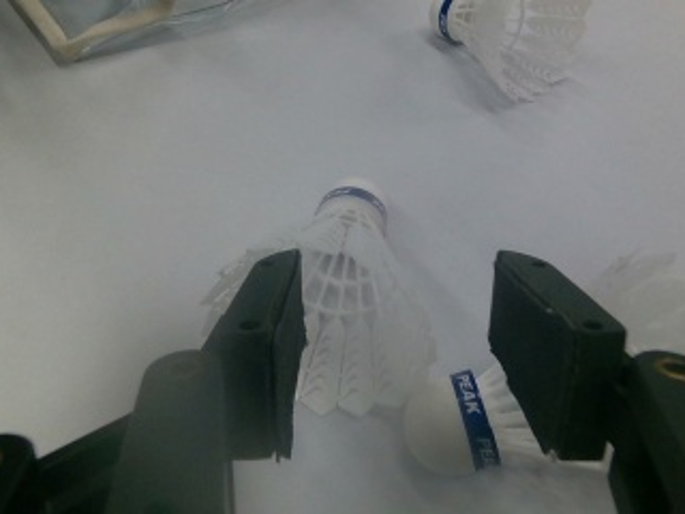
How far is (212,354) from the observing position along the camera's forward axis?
0.237 ft

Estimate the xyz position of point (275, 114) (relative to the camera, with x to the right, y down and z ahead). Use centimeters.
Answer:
(-3.3, -6.9, 22.7)

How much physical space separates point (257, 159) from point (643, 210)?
16.7 cm

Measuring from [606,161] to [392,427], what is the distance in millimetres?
157

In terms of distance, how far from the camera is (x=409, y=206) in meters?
0.19

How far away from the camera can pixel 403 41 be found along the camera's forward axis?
264 mm

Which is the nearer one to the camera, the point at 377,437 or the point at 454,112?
the point at 377,437

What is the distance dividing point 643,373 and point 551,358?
1.4 cm

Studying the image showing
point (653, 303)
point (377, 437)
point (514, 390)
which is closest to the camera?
point (514, 390)

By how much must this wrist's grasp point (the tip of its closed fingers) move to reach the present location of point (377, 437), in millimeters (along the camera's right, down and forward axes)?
(-2, 48, 27)

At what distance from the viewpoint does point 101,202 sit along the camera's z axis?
0.641ft

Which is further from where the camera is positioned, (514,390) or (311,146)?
(311,146)

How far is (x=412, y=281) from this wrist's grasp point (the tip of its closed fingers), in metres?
0.06

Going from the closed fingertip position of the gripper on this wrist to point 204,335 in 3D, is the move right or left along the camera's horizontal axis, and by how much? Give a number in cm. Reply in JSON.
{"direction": "left", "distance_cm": 5.9}

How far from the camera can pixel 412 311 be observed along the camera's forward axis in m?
0.16

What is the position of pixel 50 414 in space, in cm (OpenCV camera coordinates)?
(-9.0, 4.8, 14.5)

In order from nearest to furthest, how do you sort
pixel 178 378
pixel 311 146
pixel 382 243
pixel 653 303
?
pixel 178 378
pixel 653 303
pixel 382 243
pixel 311 146

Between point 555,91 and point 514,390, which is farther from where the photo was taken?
point 555,91

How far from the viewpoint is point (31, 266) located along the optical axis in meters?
0.18

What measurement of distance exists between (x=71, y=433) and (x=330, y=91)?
0.605 feet

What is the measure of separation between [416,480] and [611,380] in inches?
3.13

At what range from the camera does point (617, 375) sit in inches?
2.71

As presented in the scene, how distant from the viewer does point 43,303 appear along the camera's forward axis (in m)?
0.17

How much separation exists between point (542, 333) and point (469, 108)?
0.18 m

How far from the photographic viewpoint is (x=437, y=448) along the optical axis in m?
0.12

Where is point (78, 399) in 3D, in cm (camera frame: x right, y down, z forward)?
(-8.3, 4.5, 14.7)

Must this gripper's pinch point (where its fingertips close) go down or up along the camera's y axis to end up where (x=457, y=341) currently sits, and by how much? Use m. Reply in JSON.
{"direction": "down", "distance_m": 0.022}
